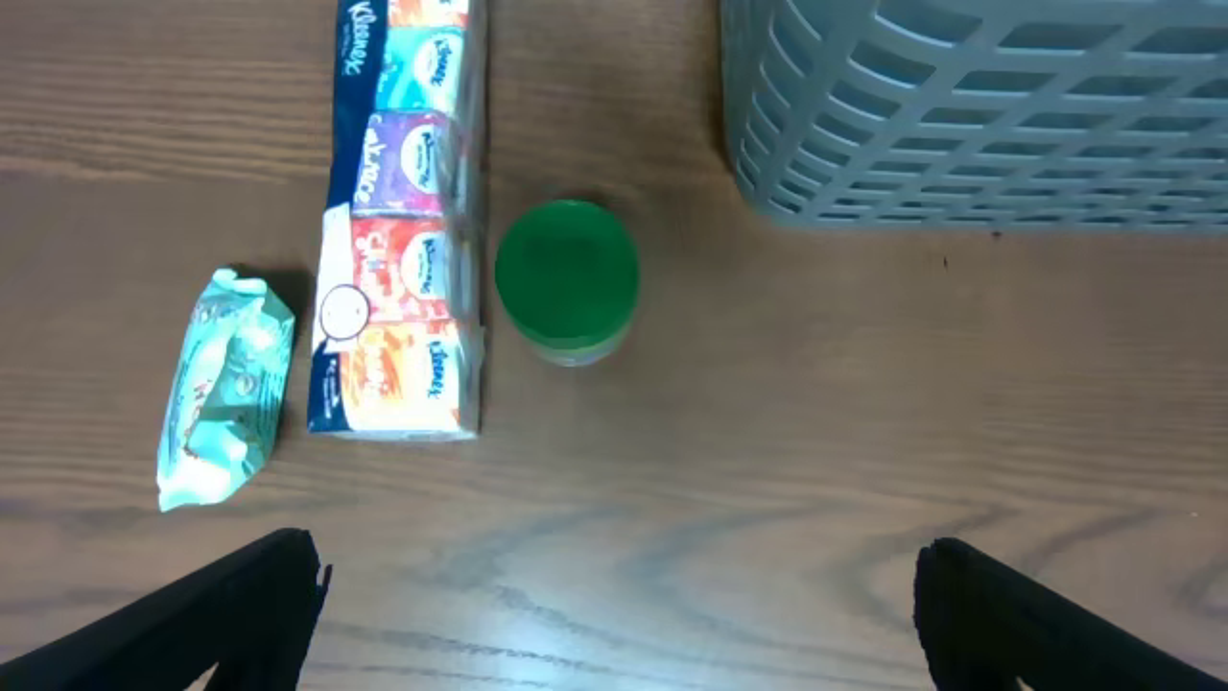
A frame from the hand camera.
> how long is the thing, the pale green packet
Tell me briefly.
Estimated 4.5 in.
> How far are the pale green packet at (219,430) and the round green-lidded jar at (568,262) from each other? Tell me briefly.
Roughly 7.5 in.
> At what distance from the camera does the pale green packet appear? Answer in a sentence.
It's about 11.8 in away.
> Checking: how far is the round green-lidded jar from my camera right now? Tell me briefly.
Estimated at 11.1 in.
